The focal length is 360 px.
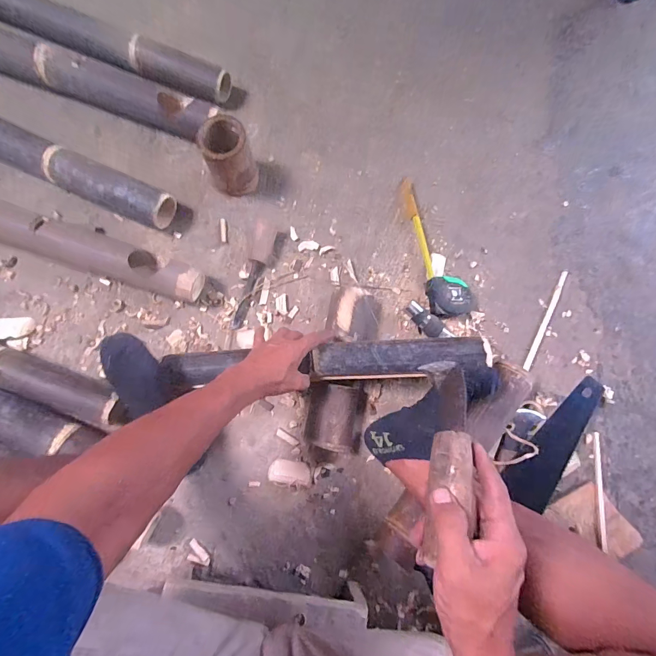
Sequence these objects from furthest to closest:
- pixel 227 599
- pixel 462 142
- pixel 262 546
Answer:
pixel 462 142 → pixel 262 546 → pixel 227 599

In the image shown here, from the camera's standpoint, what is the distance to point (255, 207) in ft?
2.344

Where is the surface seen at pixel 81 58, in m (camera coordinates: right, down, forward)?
(-0.458, -0.501, 0.662)

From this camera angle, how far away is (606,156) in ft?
2.713

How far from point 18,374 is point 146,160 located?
1.493 feet

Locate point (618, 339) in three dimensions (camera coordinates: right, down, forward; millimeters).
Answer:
(600, 23, 736)

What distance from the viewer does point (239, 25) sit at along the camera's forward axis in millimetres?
849

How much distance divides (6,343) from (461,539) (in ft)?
2.429

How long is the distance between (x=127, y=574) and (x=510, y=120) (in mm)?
1169

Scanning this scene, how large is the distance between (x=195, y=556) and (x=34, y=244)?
595 millimetres

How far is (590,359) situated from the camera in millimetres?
717

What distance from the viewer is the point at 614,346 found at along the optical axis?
72.9 cm

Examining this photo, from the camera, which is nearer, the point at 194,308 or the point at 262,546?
the point at 262,546

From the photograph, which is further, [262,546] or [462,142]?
[462,142]

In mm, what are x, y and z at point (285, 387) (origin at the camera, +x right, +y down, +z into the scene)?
(-60, 83, 502)

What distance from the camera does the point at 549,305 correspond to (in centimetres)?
73.0

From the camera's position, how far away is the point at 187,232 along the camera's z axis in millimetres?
692

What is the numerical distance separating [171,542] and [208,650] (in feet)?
0.836

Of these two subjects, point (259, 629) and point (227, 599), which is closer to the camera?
point (259, 629)

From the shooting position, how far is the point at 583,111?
84.8 centimetres

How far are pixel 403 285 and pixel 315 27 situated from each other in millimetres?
681

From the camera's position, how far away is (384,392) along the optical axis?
25.89 inches

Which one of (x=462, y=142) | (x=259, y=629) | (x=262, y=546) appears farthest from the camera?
(x=462, y=142)
